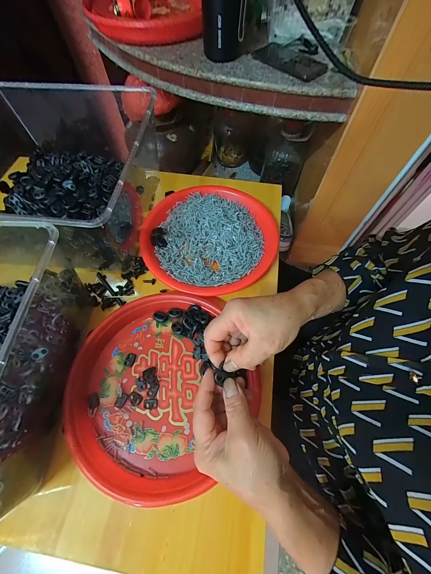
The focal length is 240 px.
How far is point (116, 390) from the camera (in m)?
0.294
